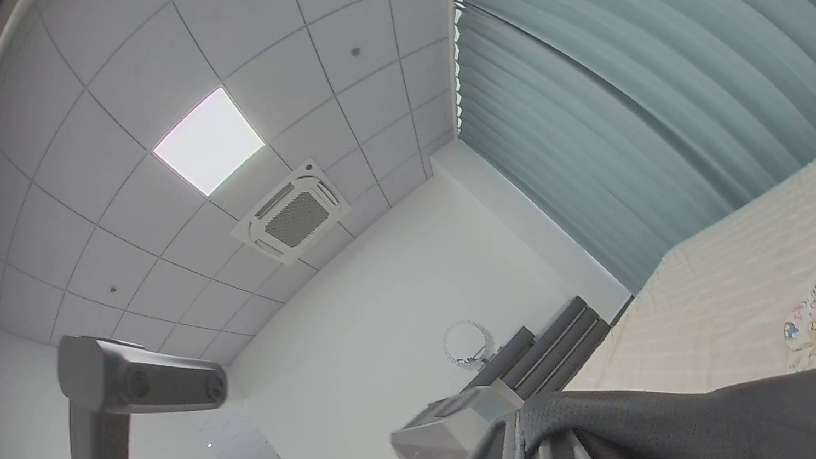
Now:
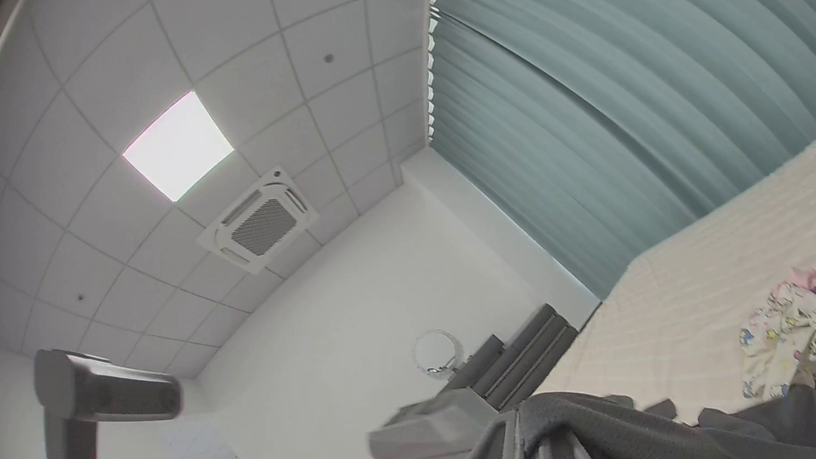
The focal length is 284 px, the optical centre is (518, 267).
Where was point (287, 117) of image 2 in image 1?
[318, 112]
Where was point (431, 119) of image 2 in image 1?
[459, 110]
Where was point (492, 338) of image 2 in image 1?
[523, 330]
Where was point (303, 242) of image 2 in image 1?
[336, 234]
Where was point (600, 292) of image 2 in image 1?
[633, 285]
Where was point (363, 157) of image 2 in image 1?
[394, 150]
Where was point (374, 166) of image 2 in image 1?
[405, 158]
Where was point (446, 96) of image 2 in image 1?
[473, 87]
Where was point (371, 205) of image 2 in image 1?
[402, 197]
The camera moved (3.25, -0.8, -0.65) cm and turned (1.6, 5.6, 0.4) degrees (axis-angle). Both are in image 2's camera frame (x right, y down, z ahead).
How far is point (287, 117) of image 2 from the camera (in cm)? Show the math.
Match in image 1: (318, 112)
Lens distortion: too large to triangulate
Depth by eye ≈ 159.9 cm
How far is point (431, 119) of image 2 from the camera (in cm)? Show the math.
Match in image 1: (459, 110)
Lens distortion: too large to triangulate
Depth by eye ≈ 293.3 cm
